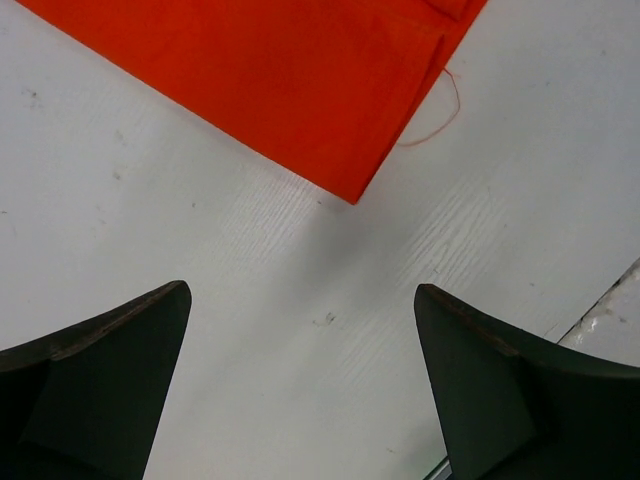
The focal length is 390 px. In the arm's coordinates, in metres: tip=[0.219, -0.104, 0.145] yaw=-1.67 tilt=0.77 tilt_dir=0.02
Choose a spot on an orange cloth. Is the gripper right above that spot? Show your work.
Orange cloth: at (316, 82)
Where the gripper would land: (330, 247)
Gap right in the picture ≈ -0.009 m
Gap up in the picture ≈ 0.111 m
Picture right, in the arm's axes = (cos(yaw), sin(yaw)) = (cos(-1.67), sin(-1.67)) = (-0.099, -0.995)
Picture up, in the arm's axes = (-sin(yaw), cos(yaw)) = (0.995, -0.099)
Move = gap right × picture right + gap up × picture up = -0.009 × (-0.099, -0.995) + 0.111 × (0.995, -0.099) = (0.111, -0.002) m
Goal = tip + move = (0.219, -0.104) + (0.111, -0.002) = (0.330, -0.106) m
Length of the move = √(0.111² + (-0.002)²) = 0.111 m
Lined up (within 0.02 m)? 0.111 ≥ 0.02, so no
